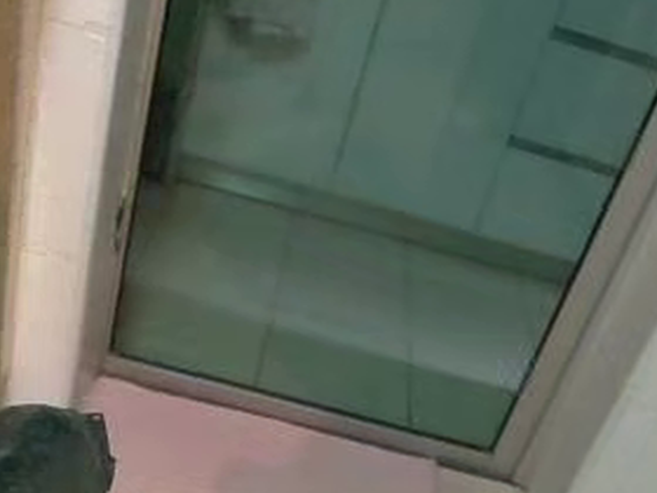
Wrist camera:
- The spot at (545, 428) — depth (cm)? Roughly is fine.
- The spot at (545, 428) appears at a camera distance of 121cm.
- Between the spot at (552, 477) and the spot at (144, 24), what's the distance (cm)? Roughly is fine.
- The Euclidean distance from the spot at (552, 477) to the spot at (144, 24) measures 73cm.
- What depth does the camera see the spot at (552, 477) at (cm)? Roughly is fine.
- Measured from the camera, the spot at (552, 477) is 116cm away.
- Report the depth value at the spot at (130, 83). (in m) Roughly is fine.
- The range from the camera to the spot at (130, 83) is 1.11m.
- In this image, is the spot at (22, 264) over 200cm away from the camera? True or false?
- false
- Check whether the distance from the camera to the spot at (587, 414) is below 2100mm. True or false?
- true
